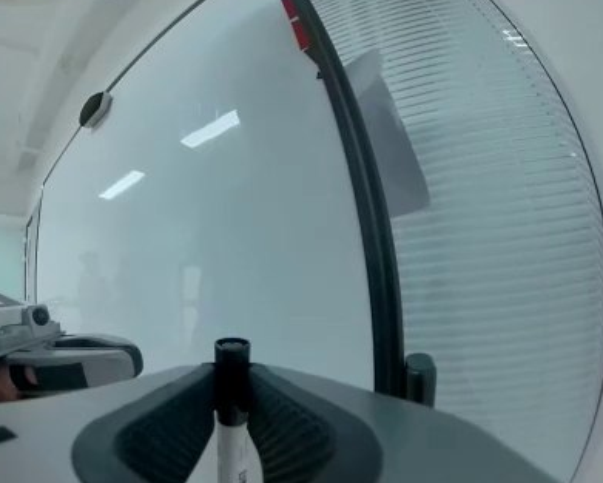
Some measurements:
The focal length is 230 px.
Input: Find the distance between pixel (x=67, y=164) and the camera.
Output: 18.9 in
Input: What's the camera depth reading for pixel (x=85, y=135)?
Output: 16.9 in
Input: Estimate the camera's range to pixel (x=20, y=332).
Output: 3.5 in
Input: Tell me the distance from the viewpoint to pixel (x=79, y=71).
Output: 57.8 in
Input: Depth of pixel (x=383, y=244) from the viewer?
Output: 6.7 in
